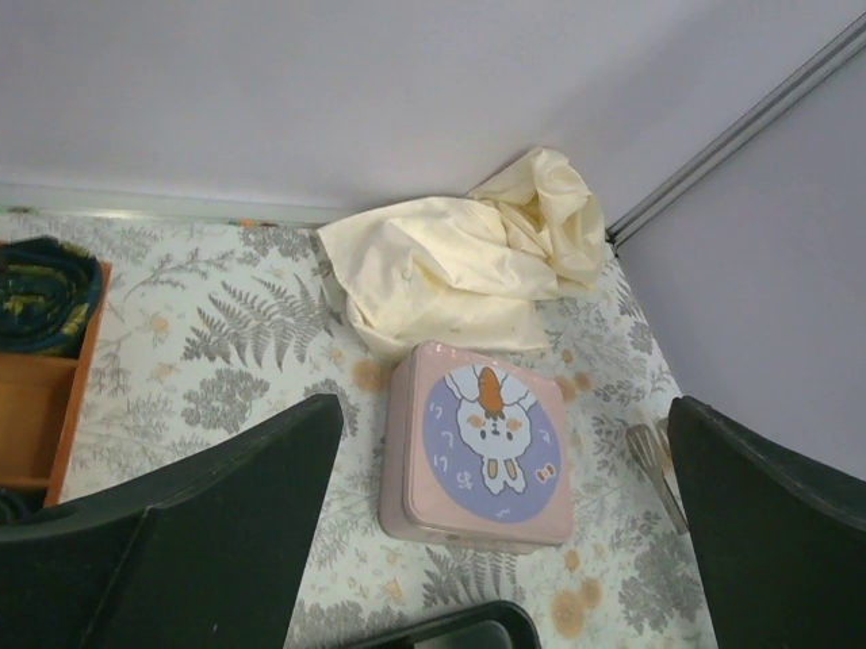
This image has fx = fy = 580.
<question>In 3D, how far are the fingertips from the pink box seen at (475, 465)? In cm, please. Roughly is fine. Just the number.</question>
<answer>41</answer>
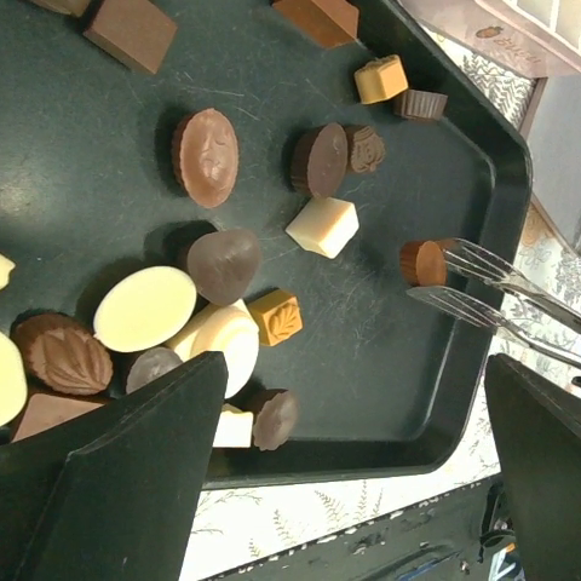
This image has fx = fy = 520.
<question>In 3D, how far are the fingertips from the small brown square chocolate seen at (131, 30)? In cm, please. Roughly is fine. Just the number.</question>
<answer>13</answer>
